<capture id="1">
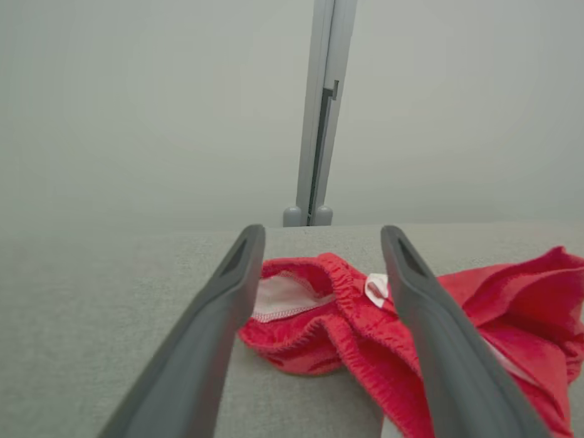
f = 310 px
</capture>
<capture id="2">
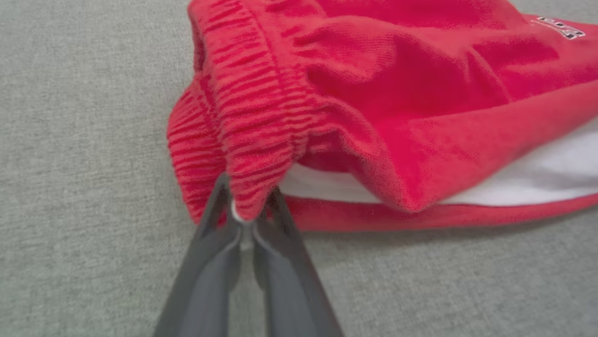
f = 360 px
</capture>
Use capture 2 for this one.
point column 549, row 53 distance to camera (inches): 5.8
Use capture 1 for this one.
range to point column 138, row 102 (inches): 20.7
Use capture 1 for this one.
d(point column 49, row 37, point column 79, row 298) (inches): 16.7
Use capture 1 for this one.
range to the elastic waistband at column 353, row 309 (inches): 7.2
